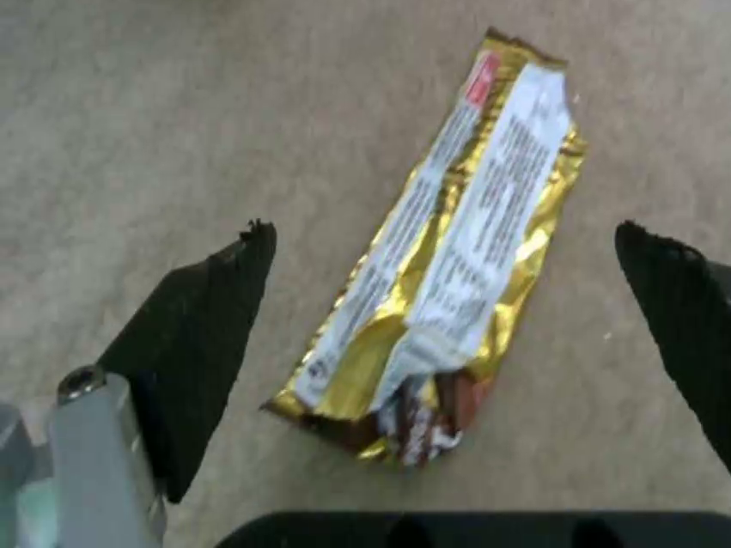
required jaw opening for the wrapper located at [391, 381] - 6.7 centimeters.
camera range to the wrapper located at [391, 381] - 16.1 centimeters.
